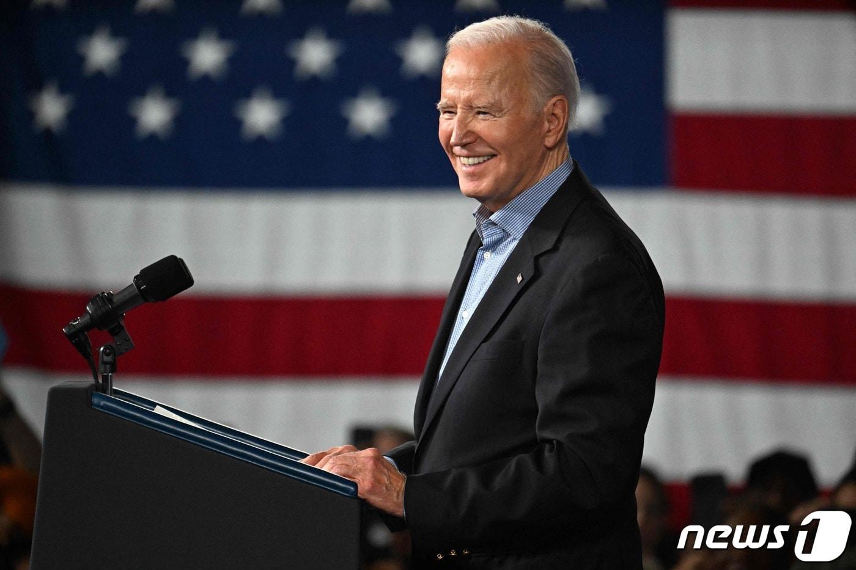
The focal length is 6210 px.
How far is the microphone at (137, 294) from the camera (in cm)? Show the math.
Edges: (63, 332), (188, 267)
Physical size across the line of sight ≈ 18.0 cm
Apparent size = √((188 - 63)² + (332 - 267)²) = 141 px
Distance from the camera = focal length × physical size / apparent size = 6210 × 18.0 / 141 = 792.8 cm
